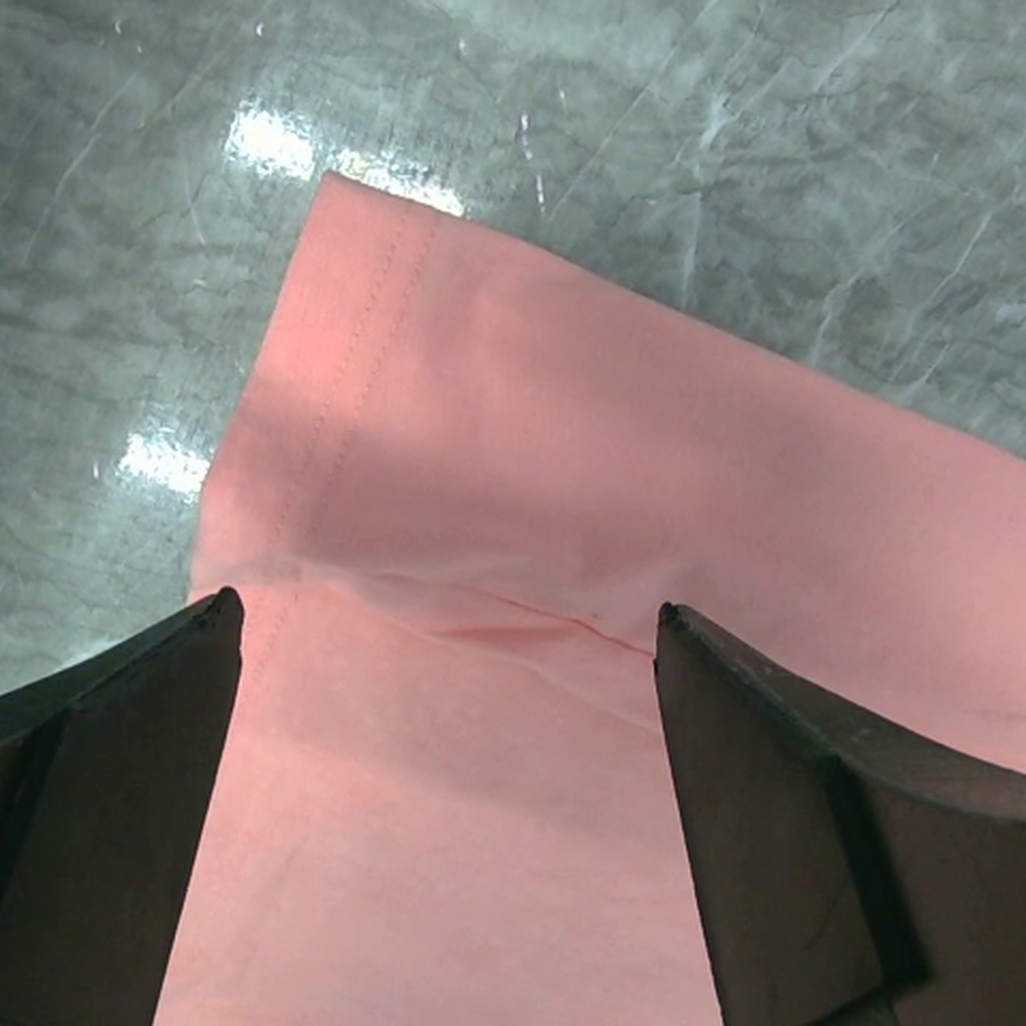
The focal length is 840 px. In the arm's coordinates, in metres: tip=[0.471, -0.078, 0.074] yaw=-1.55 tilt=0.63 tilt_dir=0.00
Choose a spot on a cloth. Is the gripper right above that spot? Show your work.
Cloth: at (490, 454)
Where the gripper would land: (454, 535)
Offset right in the image ~ 0.008 m
Offset up in the image ~ 0.020 m
Image right, in the arm's axes = (cos(yaw), sin(yaw)) = (cos(-1.55), sin(-1.55)) = (0.021, -1.000)
Image up, in the arm's axes = (-sin(yaw), cos(yaw)) = (1.000, 0.021)
Move = offset right * image right + offset up * image up = 0.008 * (0.021, -1.000) + 0.020 * (1.000, 0.021) = (0.020, -0.008) m
Target = tip + move = (0.471, -0.078) + (0.020, -0.008) = (0.491, -0.086) m
Distance to move = sqrt(0.020**2 + (-0.008)**2) = 0.022 m
Lined up (within 0.02 m)? 0.022 >= 0.02, so no
